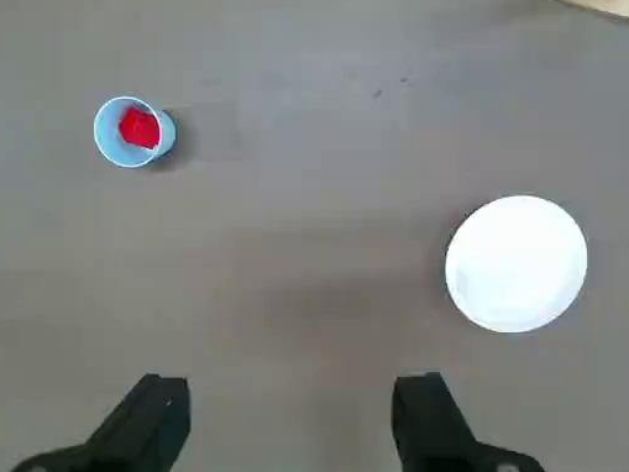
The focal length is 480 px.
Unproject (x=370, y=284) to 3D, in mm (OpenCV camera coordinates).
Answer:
(75, 66, 644)

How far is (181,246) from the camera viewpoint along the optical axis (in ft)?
2.101

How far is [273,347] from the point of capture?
0.667 metres

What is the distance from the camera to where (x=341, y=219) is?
0.626m

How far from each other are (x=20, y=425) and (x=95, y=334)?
0.193 meters

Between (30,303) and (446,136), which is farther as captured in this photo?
(30,303)

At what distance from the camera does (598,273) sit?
63.1 centimetres

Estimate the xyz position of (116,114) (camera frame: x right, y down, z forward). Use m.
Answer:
(-0.227, -0.140, 0.551)

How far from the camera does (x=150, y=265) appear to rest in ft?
2.123

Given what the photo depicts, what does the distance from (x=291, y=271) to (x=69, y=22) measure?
0.413m

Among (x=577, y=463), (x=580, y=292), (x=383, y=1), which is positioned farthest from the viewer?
(x=577, y=463)

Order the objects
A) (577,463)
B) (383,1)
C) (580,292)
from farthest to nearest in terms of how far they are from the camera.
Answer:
(577,463), (580,292), (383,1)

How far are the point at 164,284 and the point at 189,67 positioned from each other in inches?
11.25

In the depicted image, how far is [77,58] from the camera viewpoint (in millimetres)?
595

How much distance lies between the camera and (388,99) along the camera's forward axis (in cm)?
59.3

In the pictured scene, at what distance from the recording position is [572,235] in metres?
0.607

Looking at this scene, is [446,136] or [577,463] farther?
[577,463]

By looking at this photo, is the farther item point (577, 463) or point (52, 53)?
point (577, 463)

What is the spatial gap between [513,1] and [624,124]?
209mm

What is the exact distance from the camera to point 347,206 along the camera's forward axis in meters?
0.623

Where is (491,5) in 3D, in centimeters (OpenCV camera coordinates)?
(21.3, -27.8, 56.6)

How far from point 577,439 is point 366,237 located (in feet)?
1.427

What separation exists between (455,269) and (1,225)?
1.984 feet
